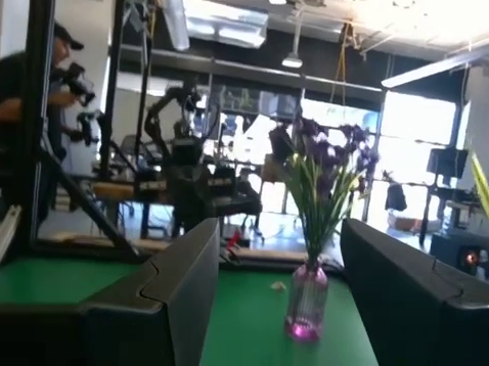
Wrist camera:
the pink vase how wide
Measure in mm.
56 millimeters
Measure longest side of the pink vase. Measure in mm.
123 millimeters
